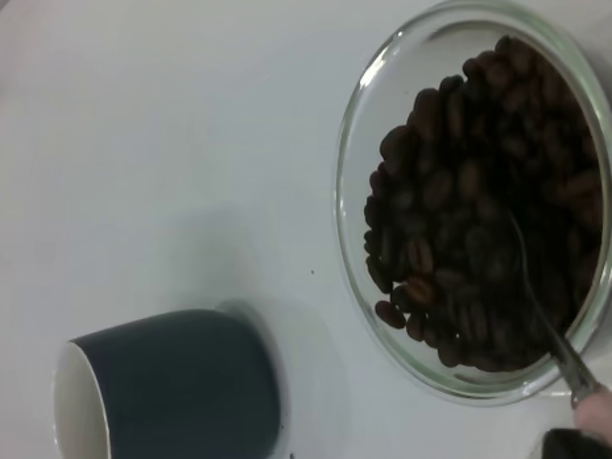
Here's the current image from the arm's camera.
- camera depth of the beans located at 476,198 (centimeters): 18.9
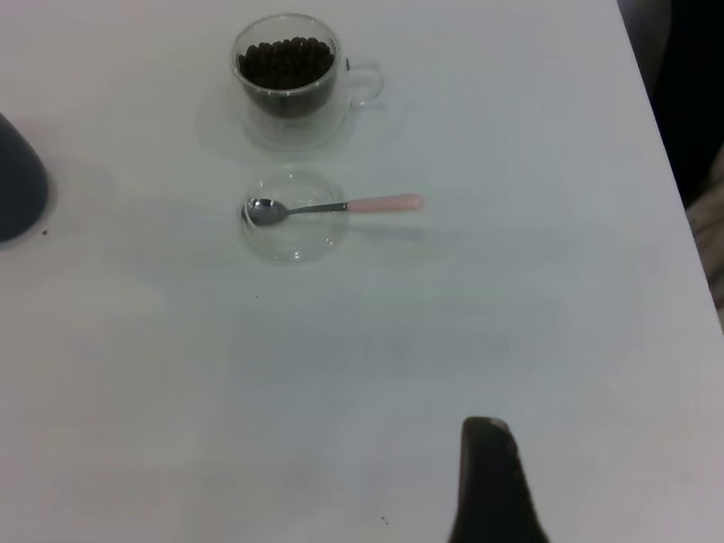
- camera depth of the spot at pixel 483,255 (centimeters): 53.6
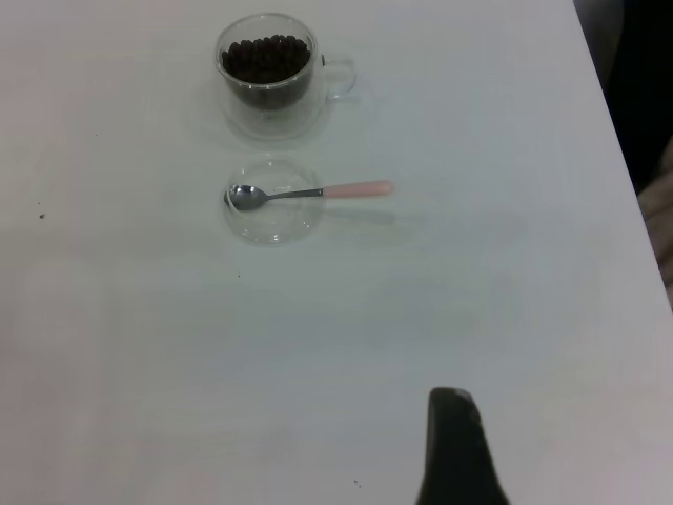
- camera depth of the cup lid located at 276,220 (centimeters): 54.9
